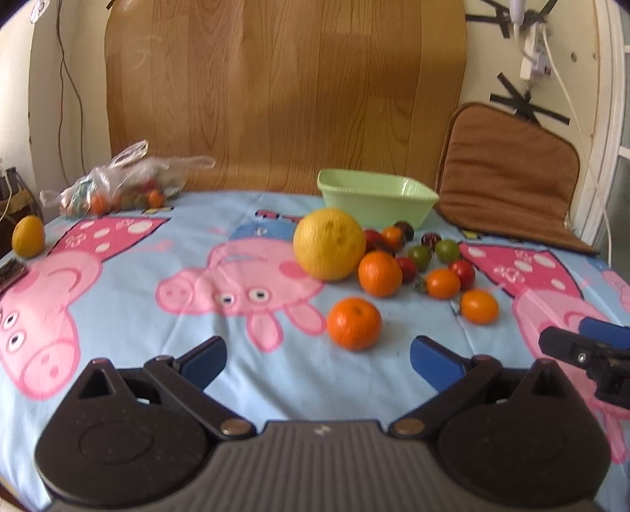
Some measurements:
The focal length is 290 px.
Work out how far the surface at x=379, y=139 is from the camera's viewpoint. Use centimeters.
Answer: 50.9
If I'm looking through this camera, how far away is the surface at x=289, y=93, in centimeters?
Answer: 46.0
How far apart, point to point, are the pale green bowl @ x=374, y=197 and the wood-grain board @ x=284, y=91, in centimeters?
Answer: 28.6
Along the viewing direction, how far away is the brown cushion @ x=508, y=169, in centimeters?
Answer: 48.8
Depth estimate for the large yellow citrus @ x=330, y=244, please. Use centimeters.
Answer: 24.7
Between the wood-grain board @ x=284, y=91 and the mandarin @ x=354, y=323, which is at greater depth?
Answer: wood-grain board
